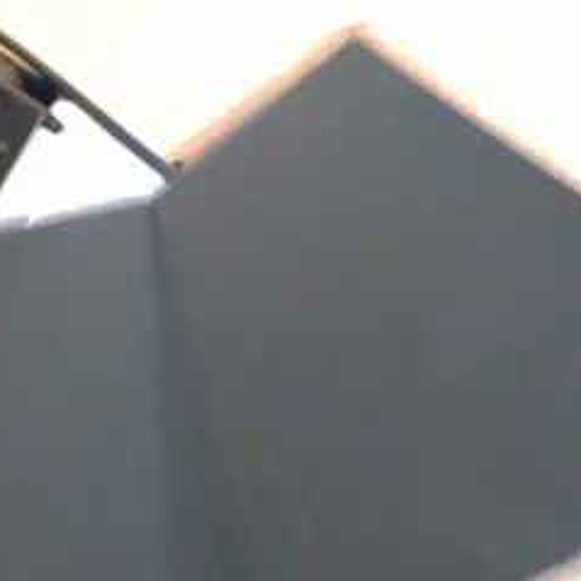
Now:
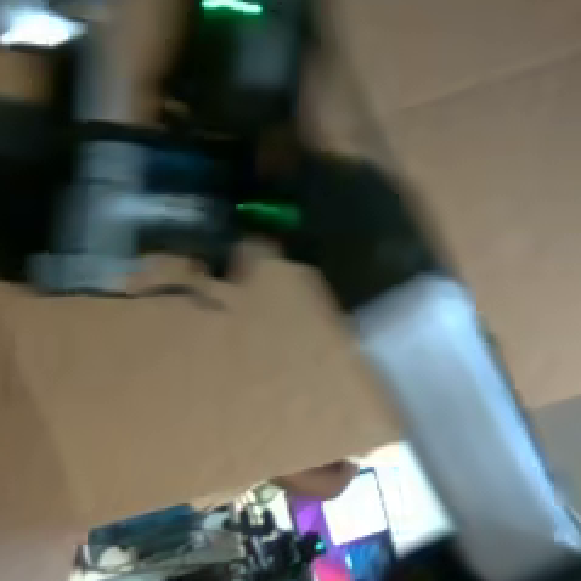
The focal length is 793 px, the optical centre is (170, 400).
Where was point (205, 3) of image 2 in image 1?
moved
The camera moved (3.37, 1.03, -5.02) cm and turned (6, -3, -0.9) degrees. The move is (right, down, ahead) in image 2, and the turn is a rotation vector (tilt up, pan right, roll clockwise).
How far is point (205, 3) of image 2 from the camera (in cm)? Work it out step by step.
Same point in image 1: it moved, so can't triangulate
Depth by eye ~ 32.1 cm
